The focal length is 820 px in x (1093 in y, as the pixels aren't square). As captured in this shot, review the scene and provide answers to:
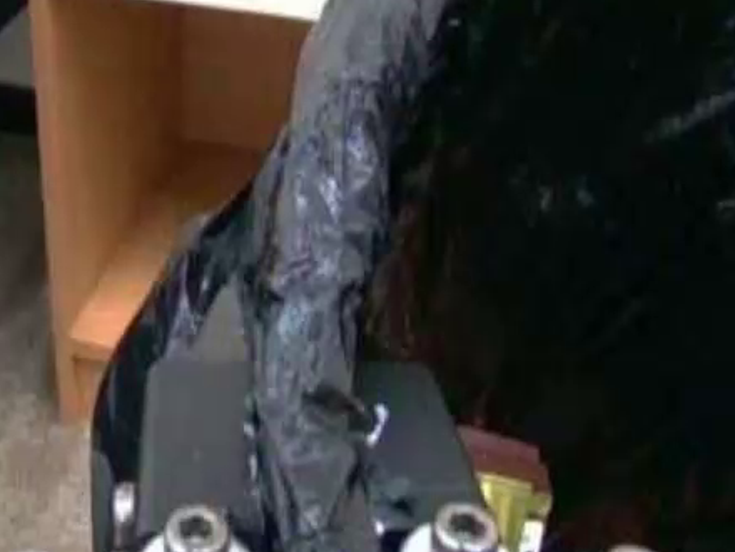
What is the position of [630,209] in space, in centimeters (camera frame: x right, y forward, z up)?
(6.1, 21.2, 1.1)

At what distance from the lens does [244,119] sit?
33.41 inches

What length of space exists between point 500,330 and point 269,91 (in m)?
0.645

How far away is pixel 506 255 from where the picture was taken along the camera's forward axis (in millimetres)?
211

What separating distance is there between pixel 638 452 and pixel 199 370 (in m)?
0.163

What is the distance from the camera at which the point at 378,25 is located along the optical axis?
123 millimetres

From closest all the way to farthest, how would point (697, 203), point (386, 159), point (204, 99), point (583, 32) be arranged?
1. point (386, 159)
2. point (583, 32)
3. point (697, 203)
4. point (204, 99)

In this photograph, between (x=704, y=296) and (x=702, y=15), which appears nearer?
(x=702, y=15)

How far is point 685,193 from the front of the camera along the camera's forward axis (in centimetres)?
21.1

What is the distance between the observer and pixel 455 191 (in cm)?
18.7

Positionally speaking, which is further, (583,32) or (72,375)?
(72,375)

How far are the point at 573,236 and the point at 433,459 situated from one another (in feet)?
0.375

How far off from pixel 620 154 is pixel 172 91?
64.8cm

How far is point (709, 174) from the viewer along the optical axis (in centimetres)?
20.8

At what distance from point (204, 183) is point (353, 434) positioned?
0.715m

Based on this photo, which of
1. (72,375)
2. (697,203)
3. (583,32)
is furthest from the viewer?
(72,375)

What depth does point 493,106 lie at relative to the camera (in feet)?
0.577

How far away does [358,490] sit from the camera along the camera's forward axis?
9.9cm

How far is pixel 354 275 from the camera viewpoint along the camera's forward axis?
110mm

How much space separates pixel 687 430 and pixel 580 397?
28mm

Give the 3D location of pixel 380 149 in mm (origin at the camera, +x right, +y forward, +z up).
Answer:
(1, 118, 13)

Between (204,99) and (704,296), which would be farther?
(204,99)

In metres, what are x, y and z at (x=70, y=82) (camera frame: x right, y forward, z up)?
(-0.204, 0.541, 0.101)
